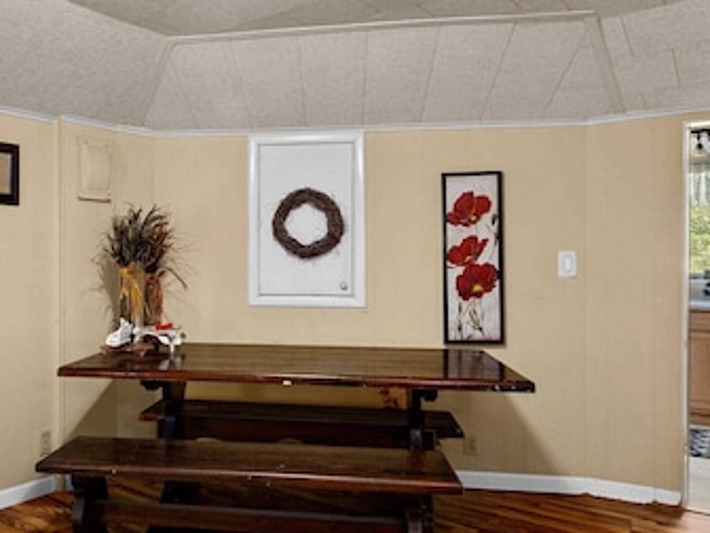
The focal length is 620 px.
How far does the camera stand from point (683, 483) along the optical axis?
3.43m

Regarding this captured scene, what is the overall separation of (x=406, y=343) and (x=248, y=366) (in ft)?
3.86

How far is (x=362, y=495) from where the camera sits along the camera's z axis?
3.26m

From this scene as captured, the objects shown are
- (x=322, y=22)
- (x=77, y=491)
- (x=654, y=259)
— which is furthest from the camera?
(x=654, y=259)

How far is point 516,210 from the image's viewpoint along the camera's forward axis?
140 inches

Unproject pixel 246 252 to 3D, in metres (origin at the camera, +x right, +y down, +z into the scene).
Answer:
(-0.65, -0.08, 3.57)

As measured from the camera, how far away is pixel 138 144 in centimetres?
345

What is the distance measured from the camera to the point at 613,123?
351 cm

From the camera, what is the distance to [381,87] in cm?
331

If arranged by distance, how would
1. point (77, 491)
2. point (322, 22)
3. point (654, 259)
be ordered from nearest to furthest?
1. point (77, 491)
2. point (322, 22)
3. point (654, 259)

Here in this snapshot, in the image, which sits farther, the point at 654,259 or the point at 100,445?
the point at 654,259

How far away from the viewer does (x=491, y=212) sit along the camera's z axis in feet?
11.6

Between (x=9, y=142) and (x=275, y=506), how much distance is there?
7.28 feet

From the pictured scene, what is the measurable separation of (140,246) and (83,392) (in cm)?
87

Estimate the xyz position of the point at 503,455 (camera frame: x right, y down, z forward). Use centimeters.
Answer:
(77, 102, 356)

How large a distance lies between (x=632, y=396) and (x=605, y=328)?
0.36 meters

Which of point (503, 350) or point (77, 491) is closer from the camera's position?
point (77, 491)

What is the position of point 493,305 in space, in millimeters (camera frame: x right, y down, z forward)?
(712, 210, 3553)

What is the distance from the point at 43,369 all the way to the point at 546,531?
2548 millimetres

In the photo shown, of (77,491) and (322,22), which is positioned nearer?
(77,491)

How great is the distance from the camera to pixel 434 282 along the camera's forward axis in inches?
140

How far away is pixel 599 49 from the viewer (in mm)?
3157

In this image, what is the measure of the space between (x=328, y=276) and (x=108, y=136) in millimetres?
1467
